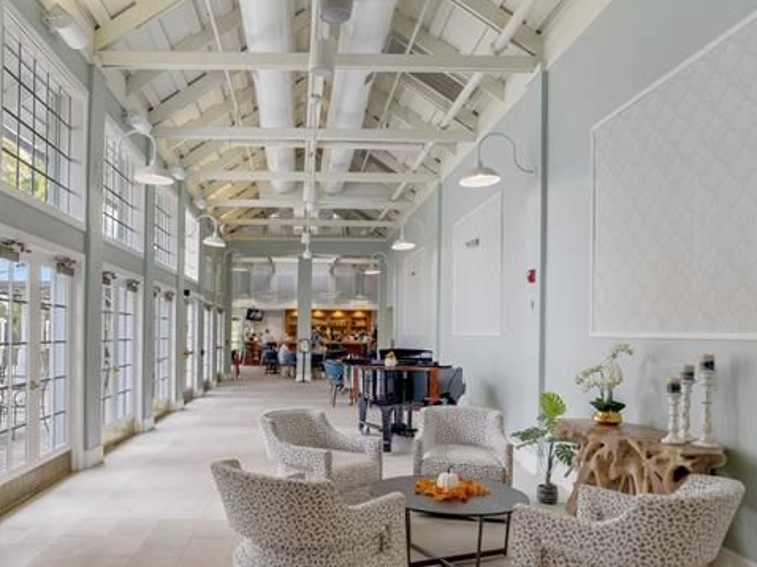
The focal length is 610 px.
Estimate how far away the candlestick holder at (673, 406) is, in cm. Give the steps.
Edge pixels: (674, 376), (674, 443)
Actual size ≈ 38.3 cm
Apparent size = 443 − 376 = 67 px
Distance = focal length × actual size ÷ apparent size = 610 × 38.3 ÷ 67 = 348.7 cm
